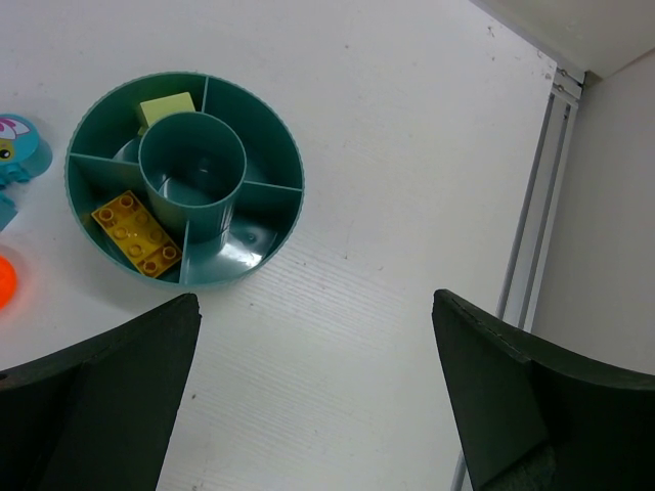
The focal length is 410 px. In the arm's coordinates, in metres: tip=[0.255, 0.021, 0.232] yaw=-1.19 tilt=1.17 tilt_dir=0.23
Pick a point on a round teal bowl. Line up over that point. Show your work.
Round teal bowl: at (215, 169)
Where the gripper would land: (245, 334)
Offset right in the picture ≈ -0.035 m
Offset up in the picture ≈ 0.122 m
Picture right, in the arm's axes = (cos(yaw), sin(yaw)) = (cos(-1.19), sin(-1.19)) = (0.372, -0.928)
Picture up, in the arm's axes = (-sin(yaw), cos(yaw)) = (0.928, 0.372)
Move = offset right × picture right + offset up × picture up = -0.035 × (0.372, -0.928) + 0.122 × (0.928, 0.372) = (0.100, 0.078) m
Target = tip + move = (0.255, 0.021) + (0.100, 0.078) = (0.355, 0.099) m
Distance to move = √(0.100² + 0.078²) = 0.127 m
Lined up already (within 0.02 m)? 0.127 ≥ 0.02, so no
